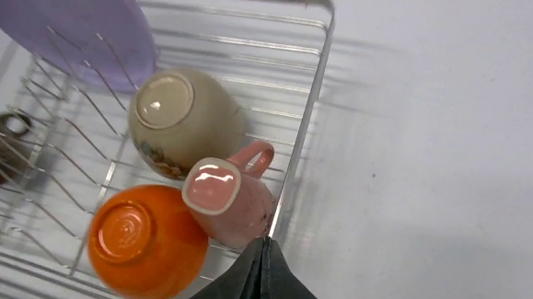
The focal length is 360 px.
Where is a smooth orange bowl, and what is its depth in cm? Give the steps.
Position in the image: (147, 247)
Endpoints: (117, 195), (175, 294)
Span in the image = sqrt((175 - 117)^2 + (294 - 195)^2) = 115 px
Physical span ≈ 10.4 cm
Depth = focal length * physical span / span in the image = 360 * 10.4 / 115 = 32.6 cm
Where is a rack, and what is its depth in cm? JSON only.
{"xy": [246, 36], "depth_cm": 43.8}
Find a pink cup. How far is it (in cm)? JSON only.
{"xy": [225, 196], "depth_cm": 26.6}
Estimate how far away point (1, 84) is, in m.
0.487
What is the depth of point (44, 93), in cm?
47.0
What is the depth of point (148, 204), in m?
0.317
